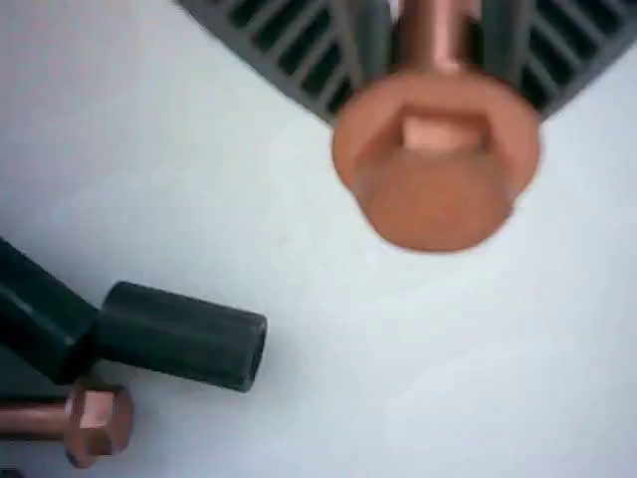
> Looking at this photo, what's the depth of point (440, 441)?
27.5 cm
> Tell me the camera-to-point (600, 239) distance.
24.3 cm
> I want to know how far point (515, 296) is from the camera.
25.3 cm
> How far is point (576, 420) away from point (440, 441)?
8.0 cm
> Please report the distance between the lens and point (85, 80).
24.6 cm
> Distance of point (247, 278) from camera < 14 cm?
No
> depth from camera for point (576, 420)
26.5 cm
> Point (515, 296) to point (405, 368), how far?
7.5 cm
